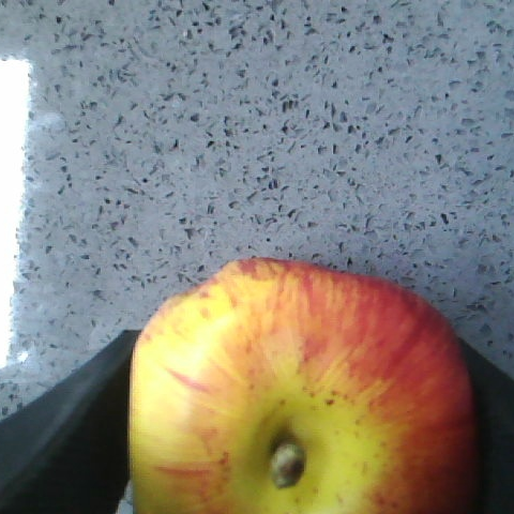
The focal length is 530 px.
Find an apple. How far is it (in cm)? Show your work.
Location: (303, 388)
Endpoints: (131, 386), (470, 386)
Size in the image = 470 - 131 = 339 px
Real size ≈ 5.9 cm
Depth = focal length × real size / size in the image = 530 × 5.9 / 339 = 9.2 cm
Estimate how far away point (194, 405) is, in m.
0.085
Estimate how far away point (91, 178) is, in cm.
15.2
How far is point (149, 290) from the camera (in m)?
0.151
